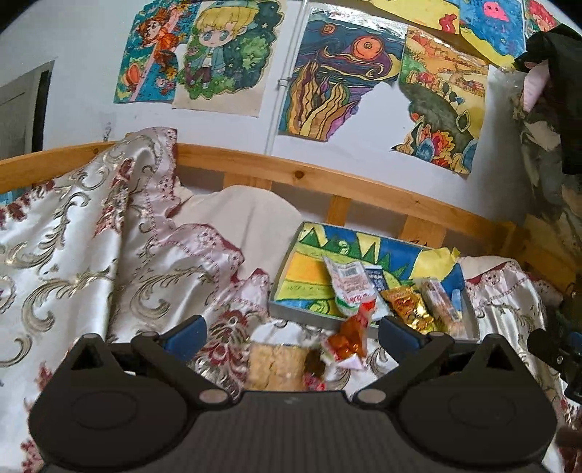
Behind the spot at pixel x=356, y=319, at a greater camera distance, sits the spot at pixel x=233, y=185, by 0.294 metres.
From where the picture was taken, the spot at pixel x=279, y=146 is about 0.643 metres away.
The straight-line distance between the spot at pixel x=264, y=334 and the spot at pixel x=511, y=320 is 0.449 metres.
